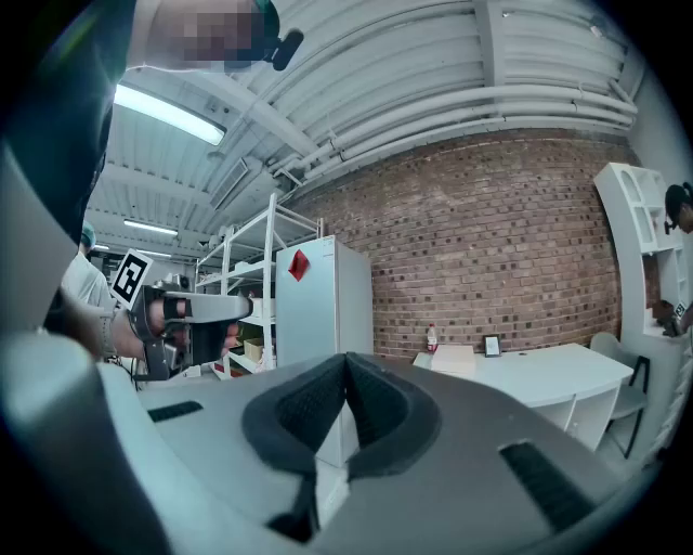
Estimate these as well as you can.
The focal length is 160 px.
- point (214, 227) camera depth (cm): 319
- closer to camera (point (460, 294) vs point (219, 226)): point (460, 294)
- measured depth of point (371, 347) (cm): 122
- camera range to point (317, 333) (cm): 87
